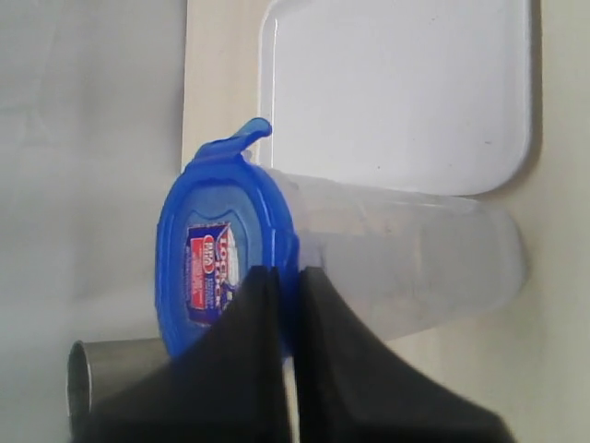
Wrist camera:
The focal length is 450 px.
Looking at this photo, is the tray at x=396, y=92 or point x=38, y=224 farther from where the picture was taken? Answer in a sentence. That would be point x=38, y=224.
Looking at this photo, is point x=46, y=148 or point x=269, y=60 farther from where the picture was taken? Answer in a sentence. That would be point x=46, y=148.
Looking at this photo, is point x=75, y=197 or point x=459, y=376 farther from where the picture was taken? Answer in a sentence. That would be point x=75, y=197.
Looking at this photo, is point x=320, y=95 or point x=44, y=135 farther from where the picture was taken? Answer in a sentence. That would be point x=44, y=135.
